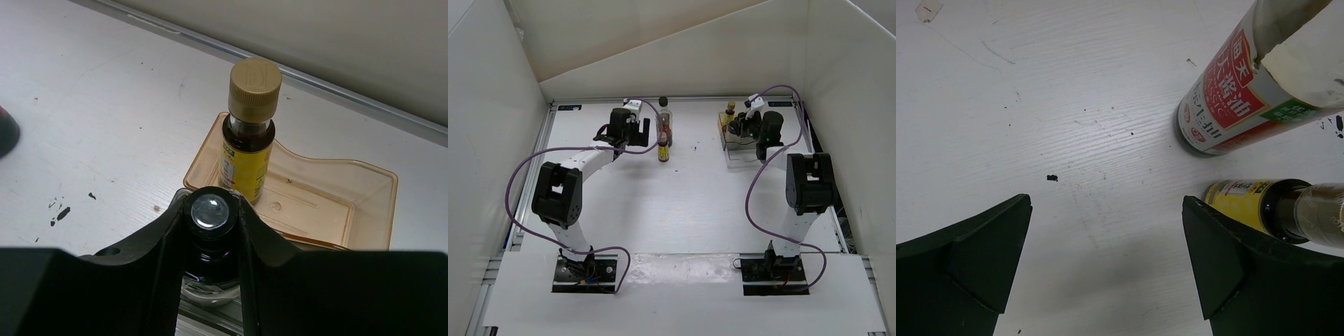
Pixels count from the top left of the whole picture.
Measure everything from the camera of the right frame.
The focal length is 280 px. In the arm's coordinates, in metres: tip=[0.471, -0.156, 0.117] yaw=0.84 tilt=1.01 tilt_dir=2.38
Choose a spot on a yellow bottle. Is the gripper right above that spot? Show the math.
Yellow bottle: pixel (1249, 204)
Where the gripper would land: (1106, 202)
Gap right in the image ≈ 0.088 m
Gap up in the image ≈ -0.002 m
Image right, in the arm's axes = (cos(yaw), sin(yaw)) = (cos(0.84), sin(0.84)) = (0.667, 0.745)
Image up, in the arm's axes = (-sin(yaw), cos(yaw)) = (-0.745, 0.667)
Move = gap right · image right + gap up · image up = 0.088 · (0.667, 0.745) + (-0.002) · (-0.745, 0.667) = (0.060, 0.064) m
New position = tip + move = (0.471, -0.156) + (0.060, 0.064) = (0.531, -0.092) m
Distance to move = √(0.060² + 0.064²) = 0.088 m
Lined up (within 0.02 m)? 0.088 ≥ 0.02, so no
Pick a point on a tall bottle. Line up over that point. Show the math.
Tall bottle: pixel (1232, 98)
Where the gripper would land: (1106, 202)
Gap right in the image ≈ 0.066 m
Gap up in the image ≈ 0.052 m
Image right, in the arm's axes = (cos(yaw), sin(yaw)) = (cos(0.84), sin(0.84)) = (0.667, 0.745)
Image up, in the arm's axes = (-sin(yaw), cos(yaw)) = (-0.745, 0.667)
Move = gap right · image right + gap up · image up = 0.066 · (0.667, 0.745) + 0.052 · (-0.745, 0.667) = (0.005, 0.084) m
New position = tip + move = (0.471, -0.156) + (0.005, 0.084) = (0.476, -0.072) m
Distance to move = √(0.005² + 0.084²) = 0.084 m
Already lined up (within 0.02 m)? 0.084 ≥ 0.02, so no
